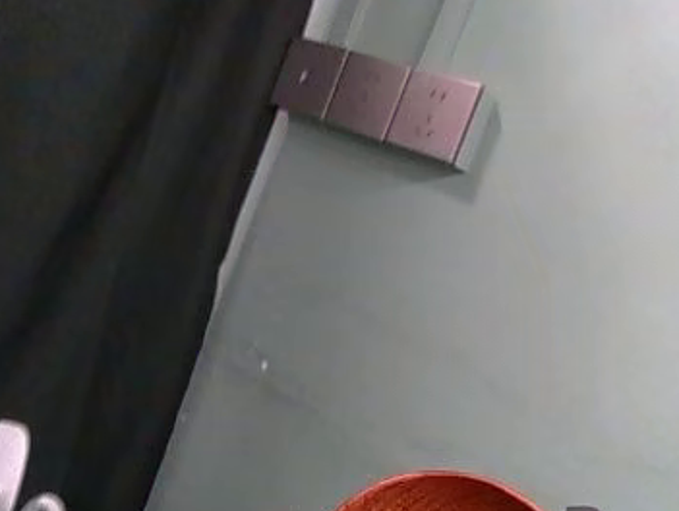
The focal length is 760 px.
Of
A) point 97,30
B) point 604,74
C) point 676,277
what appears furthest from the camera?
point 97,30

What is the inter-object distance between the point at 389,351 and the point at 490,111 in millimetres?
277

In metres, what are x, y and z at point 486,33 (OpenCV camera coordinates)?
(0.158, -0.237, 0.809)

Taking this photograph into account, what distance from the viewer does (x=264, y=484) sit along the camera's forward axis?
35.01 inches

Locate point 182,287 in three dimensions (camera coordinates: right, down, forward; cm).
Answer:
(-18.6, 3.8, 92.0)

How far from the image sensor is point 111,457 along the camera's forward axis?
0.93m

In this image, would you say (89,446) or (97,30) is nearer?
(97,30)

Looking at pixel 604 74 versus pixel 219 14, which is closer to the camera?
pixel 604 74

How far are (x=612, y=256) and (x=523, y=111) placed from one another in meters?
0.18

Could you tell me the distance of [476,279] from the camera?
2.562ft

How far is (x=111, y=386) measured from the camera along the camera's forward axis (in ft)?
3.03

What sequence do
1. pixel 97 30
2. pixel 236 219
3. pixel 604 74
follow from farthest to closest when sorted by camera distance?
pixel 236 219, pixel 97 30, pixel 604 74

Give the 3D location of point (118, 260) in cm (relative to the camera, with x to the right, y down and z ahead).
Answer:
(-25.4, 0.6, 89.7)

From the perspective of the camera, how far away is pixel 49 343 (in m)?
0.89

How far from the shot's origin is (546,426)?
723mm

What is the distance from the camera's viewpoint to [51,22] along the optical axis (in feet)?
2.55

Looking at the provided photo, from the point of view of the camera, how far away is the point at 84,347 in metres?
0.91

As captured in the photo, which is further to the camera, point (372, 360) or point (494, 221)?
point (372, 360)

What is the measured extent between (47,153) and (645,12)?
625 mm

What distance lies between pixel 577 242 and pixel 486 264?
95 mm

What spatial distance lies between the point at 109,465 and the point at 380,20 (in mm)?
618

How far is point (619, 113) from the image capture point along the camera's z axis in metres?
0.72

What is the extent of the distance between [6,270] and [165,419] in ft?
0.82
